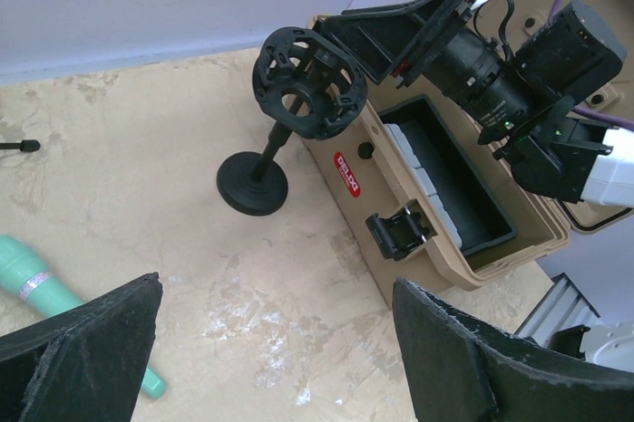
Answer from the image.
Left or right: which way does the mint-green microphone travel to reach the black stand located at (253,187) in this shot?
Answer: Right
Relative to where the black stand located at (253,187) is, is the mint-green microphone farther from the lens or closer to it?
Answer: Closer
When the mint-green microphone is moved to the black stand located at (253,187), is the motion up or down in the image?
Answer: Up
